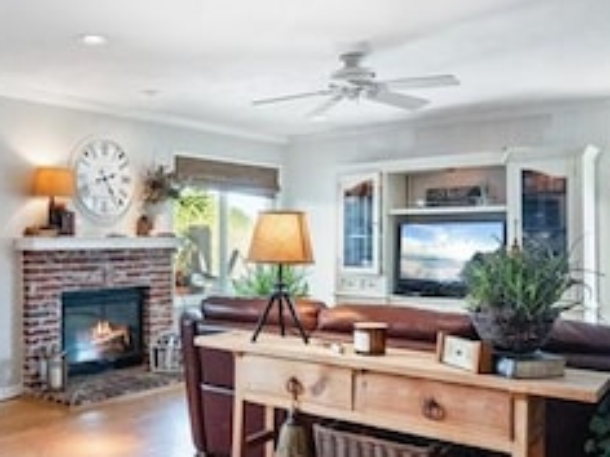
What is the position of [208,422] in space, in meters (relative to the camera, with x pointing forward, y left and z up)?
(3.83, 0.56, -1.06)

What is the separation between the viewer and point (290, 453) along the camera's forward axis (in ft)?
10.4

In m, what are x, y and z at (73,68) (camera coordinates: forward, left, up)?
(4.48, 1.56, 1.07)

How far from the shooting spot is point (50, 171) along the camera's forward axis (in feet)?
16.5

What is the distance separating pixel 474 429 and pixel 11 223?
12.1 feet

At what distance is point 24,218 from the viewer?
5.09 metres

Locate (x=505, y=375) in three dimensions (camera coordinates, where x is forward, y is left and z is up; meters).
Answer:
(2.66, -0.66, -0.51)

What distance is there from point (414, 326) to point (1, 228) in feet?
10.5

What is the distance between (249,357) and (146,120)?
359 centimetres

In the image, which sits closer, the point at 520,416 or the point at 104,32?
the point at 520,416

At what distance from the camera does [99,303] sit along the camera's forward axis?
224 inches

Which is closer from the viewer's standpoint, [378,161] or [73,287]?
[73,287]

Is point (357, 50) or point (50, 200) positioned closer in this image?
point (357, 50)

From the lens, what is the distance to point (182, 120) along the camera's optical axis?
6.52 m

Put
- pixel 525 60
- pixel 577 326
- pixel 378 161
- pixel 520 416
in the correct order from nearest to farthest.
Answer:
pixel 520 416 < pixel 577 326 < pixel 525 60 < pixel 378 161

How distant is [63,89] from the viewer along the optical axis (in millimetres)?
5086

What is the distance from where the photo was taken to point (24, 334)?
500cm

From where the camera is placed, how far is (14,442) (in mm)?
3920

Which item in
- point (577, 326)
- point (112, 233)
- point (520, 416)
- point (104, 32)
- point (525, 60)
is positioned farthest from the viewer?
point (112, 233)

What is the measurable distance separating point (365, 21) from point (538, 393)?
2148mm

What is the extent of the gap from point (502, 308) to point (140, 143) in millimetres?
4165

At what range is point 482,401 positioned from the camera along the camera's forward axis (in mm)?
2686

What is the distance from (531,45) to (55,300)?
3.67m
